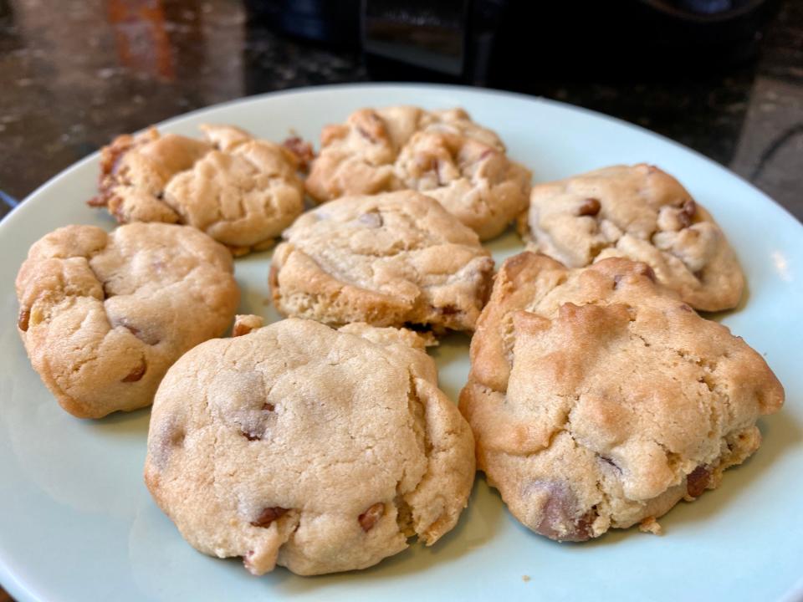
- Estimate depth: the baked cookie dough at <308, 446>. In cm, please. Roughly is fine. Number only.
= 21
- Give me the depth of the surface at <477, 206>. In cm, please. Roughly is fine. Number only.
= 29
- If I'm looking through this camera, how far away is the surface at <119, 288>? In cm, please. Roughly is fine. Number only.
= 25
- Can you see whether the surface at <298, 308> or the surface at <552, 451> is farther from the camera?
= surface at <298, 308>
